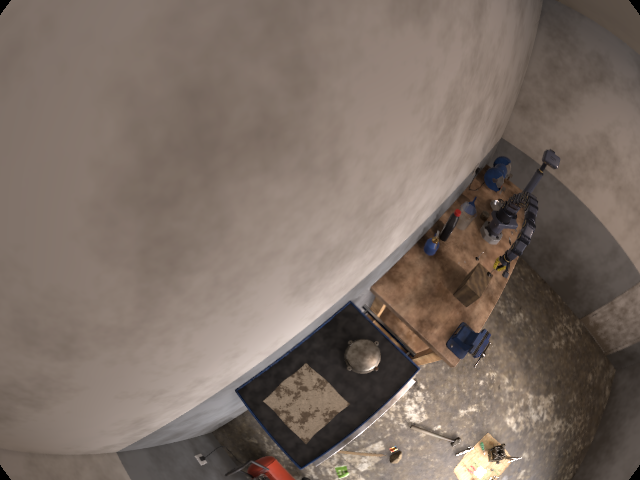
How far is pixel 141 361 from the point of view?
1.058ft

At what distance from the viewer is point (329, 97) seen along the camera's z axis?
267 millimetres

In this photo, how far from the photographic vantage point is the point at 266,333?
0.643m

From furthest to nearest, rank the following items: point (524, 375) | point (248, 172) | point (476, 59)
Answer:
point (524, 375), point (476, 59), point (248, 172)

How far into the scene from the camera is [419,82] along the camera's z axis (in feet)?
1.182

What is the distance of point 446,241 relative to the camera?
4.296ft

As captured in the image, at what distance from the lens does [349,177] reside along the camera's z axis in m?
0.420

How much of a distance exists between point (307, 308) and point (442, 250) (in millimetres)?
955

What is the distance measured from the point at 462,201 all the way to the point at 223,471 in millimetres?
2698

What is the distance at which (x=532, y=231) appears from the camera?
26.58 inches

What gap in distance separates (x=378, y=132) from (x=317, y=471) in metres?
2.172

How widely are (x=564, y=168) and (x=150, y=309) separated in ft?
8.949

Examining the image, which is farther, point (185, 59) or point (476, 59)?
point (476, 59)

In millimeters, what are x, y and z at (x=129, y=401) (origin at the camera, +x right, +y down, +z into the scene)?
(-490, 415, 361)

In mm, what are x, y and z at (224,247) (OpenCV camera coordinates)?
(-137, 11, 318)

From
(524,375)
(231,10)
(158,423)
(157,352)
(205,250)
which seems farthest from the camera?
(524,375)

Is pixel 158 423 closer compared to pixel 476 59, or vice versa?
pixel 476 59

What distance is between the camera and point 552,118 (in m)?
1.095

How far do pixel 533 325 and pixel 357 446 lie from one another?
2.131 m

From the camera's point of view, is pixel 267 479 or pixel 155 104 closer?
pixel 155 104

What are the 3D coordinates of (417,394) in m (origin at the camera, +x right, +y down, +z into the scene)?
(0.797, 1.263, 1.526)

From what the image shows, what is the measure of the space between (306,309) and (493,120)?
1444 millimetres

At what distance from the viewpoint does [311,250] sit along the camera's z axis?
502 mm
